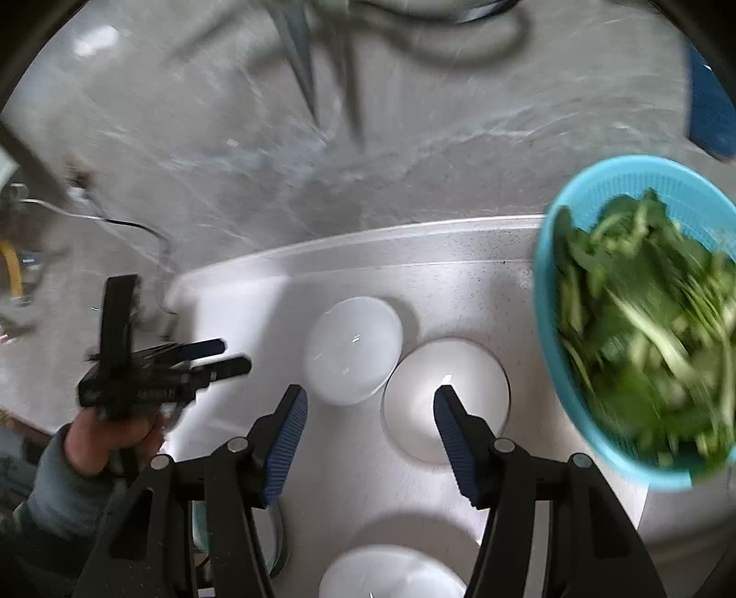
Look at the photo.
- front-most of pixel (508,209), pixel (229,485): pixel (229,485)
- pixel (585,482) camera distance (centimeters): 5
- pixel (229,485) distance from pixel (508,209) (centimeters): 32
